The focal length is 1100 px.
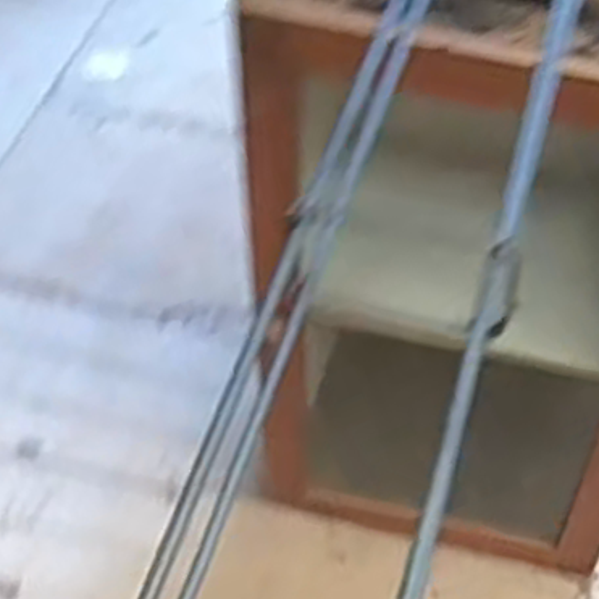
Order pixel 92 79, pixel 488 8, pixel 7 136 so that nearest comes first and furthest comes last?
pixel 488 8 → pixel 7 136 → pixel 92 79

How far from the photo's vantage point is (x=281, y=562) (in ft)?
5.307

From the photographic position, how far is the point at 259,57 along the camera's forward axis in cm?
103.1

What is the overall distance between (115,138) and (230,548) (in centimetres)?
102.3

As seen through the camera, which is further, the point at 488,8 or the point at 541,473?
the point at 541,473

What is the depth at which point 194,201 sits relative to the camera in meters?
2.312

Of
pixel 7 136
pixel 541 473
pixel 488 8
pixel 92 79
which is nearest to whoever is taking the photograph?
pixel 488 8

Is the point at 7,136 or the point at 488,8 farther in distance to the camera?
the point at 7,136

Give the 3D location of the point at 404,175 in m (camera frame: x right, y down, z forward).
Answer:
(0.148, -0.174, 1.545)

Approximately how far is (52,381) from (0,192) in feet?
1.501

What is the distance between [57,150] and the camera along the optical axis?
224.5cm

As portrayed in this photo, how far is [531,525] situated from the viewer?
160.2cm

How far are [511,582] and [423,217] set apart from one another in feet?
1.817

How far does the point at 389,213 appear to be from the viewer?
156.2 cm

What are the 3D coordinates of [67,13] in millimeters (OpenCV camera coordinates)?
(-518, -645, 2612)

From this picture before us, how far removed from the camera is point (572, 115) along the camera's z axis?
100.4 cm

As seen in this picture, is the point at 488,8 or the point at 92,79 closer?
the point at 488,8

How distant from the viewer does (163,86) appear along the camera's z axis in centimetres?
251.7

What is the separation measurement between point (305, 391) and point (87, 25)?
127.6 cm

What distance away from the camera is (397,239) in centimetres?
156.9

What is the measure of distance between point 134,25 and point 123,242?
0.575 m

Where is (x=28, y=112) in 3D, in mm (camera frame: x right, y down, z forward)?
(-522, -363, 2253)

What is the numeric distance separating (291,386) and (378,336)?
0.147m
